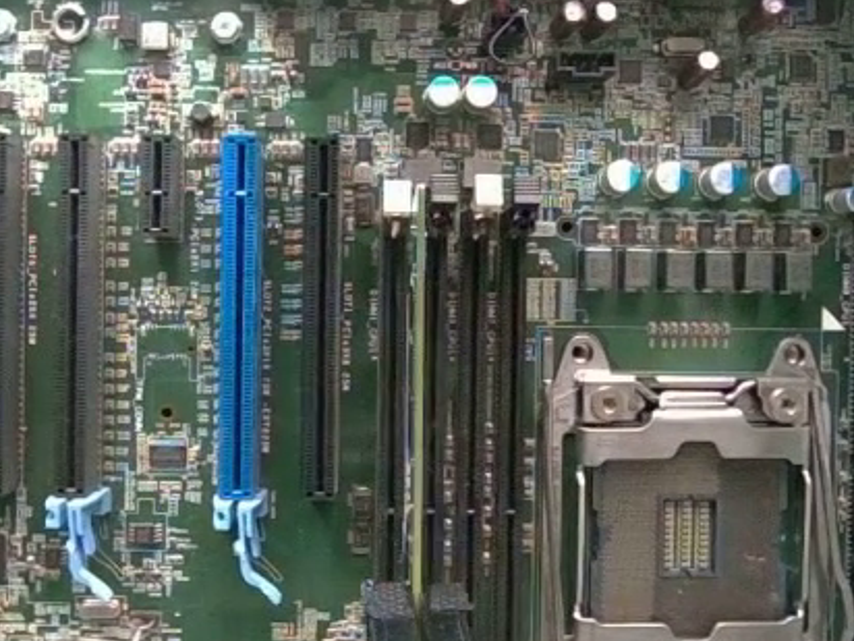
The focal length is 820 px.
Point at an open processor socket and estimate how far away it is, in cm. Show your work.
Position in the image: (689, 523)
Endpoints: (541, 529), (837, 535)
Size in the image = √((837 − 541)² + (535 − 529)²) = 296 px
Actual size ≈ 7.9 cm
Distance from the camera = focal length × actual size ÷ size in the image = 820 × 7.9 ÷ 296 = 21.9 cm
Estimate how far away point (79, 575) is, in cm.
19.4
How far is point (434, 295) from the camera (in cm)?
21.1
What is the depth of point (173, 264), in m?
0.212
